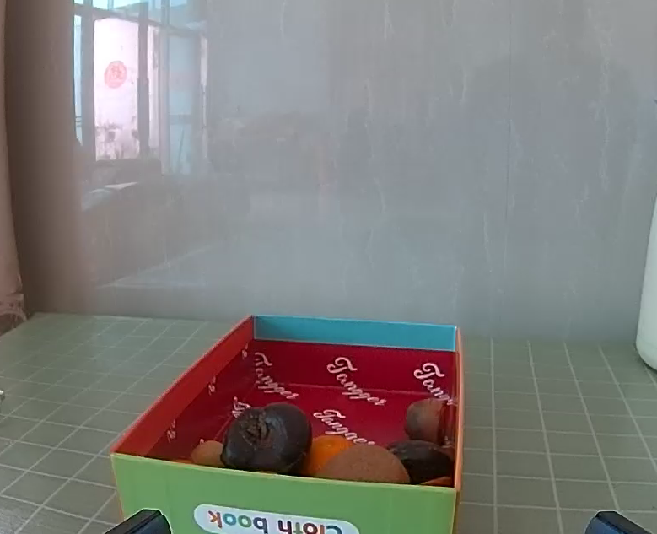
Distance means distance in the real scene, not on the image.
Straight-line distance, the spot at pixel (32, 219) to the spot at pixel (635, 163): 732 millimetres.
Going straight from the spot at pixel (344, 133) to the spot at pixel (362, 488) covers 471 millimetres.
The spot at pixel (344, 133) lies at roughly 664 millimetres from the camera.
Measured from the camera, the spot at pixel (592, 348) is 589 millimetres away.
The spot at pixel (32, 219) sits 782 millimetres from the camera.
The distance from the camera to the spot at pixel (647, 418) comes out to 437 millimetres.
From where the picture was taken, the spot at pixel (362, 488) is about 256 millimetres away.
